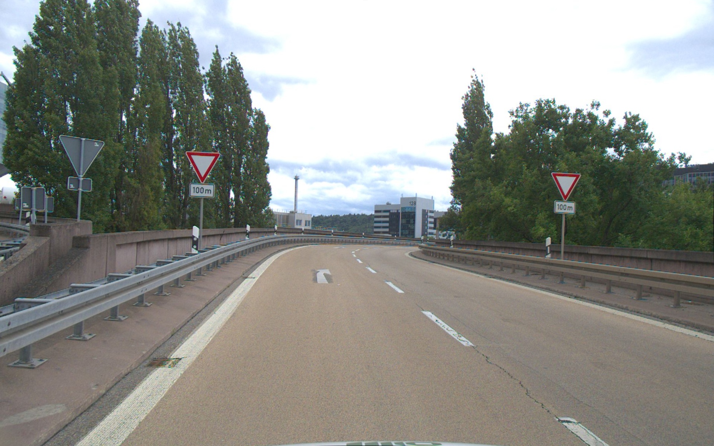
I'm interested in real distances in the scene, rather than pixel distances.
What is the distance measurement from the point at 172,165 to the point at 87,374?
4781cm

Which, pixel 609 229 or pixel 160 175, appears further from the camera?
pixel 160 175

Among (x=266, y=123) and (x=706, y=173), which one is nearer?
(x=706, y=173)

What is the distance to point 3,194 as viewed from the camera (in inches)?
2941

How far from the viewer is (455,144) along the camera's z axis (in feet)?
183

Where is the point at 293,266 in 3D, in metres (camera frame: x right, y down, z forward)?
(-2.41, 1.56, 20.91)

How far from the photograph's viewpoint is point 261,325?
8.80 m

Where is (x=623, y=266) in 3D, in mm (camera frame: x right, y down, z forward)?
(5601, 962, 12896)

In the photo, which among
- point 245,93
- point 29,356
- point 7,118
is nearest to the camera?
point 29,356

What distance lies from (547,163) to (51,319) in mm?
25081

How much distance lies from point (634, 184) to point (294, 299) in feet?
65.2

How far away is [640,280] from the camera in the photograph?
12285 mm

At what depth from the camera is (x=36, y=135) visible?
3259 centimetres

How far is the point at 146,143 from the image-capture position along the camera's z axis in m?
44.6

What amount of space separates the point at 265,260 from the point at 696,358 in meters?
18.2

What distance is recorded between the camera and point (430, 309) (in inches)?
433

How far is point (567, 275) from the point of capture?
62.0ft

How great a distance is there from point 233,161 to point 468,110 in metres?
23.2

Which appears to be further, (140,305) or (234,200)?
(234,200)

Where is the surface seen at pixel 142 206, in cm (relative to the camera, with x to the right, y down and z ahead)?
(-1523, -83, 4157)

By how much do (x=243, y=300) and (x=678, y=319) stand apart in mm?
7703

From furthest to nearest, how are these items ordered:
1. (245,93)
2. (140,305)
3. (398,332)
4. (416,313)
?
1. (245,93)
2. (416,313)
3. (140,305)
4. (398,332)

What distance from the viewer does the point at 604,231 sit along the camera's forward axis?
30.2m
